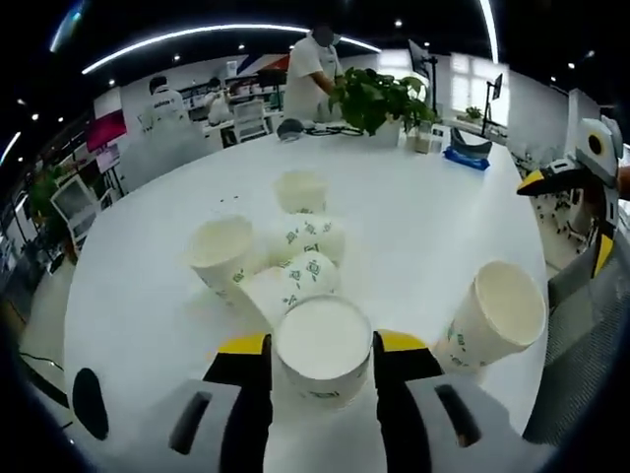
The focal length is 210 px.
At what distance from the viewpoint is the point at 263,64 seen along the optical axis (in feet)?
13.843

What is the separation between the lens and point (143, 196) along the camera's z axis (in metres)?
0.555

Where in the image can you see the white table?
[138,297]

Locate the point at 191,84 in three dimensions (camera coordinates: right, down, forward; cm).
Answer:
(-302.1, -356.1, 321.0)

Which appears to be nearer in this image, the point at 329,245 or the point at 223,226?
the point at 223,226

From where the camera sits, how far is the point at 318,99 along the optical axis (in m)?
1.151

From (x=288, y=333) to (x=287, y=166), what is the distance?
0.537m

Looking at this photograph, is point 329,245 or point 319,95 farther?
point 319,95

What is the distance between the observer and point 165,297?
22.0cm

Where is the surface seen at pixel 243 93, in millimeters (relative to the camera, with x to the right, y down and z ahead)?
(-1951, -3652, 4167)

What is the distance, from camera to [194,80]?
3209 millimetres

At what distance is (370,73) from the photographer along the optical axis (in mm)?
587

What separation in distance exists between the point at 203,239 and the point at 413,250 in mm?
259

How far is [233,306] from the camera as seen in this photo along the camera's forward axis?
202 mm

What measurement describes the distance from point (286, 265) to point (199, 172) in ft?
2.174

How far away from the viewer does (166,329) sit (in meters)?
0.182

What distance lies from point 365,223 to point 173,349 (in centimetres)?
32.1

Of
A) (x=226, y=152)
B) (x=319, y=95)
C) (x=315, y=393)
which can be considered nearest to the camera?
(x=315, y=393)
